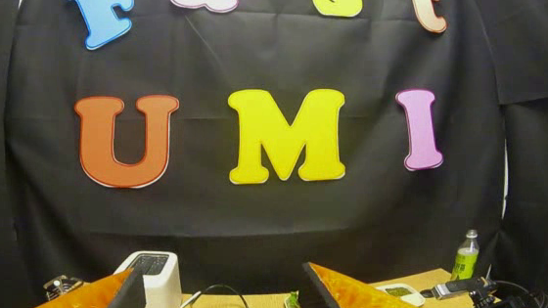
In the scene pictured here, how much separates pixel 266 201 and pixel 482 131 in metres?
0.94

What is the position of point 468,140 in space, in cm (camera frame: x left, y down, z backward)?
(-77.9, -4.7, -107.3)

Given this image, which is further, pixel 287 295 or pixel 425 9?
pixel 425 9

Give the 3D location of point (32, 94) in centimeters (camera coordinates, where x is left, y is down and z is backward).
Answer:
(76.9, -21.1, -76.9)

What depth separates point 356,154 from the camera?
987mm

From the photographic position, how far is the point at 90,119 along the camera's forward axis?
0.83m

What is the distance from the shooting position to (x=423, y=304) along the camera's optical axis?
26.31 inches

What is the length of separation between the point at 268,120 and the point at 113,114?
475 mm

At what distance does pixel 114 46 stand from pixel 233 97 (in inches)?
16.85

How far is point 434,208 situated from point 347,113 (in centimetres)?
52.9

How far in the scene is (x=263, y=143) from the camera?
0.93 metres

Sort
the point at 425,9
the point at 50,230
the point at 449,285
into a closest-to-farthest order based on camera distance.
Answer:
the point at 449,285
the point at 50,230
the point at 425,9

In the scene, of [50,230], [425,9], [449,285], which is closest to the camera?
[449,285]

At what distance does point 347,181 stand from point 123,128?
0.72 m

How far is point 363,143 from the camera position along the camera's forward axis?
3.254ft

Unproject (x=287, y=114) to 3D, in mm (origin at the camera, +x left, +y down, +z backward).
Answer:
(-42, -134, -942)

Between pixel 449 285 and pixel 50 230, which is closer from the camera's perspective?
pixel 449 285

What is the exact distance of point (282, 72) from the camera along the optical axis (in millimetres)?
938

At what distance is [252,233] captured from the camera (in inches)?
35.92

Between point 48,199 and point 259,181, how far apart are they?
2.220 feet

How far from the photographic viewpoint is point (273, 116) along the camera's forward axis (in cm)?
93.6

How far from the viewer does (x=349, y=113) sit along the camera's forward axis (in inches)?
38.62
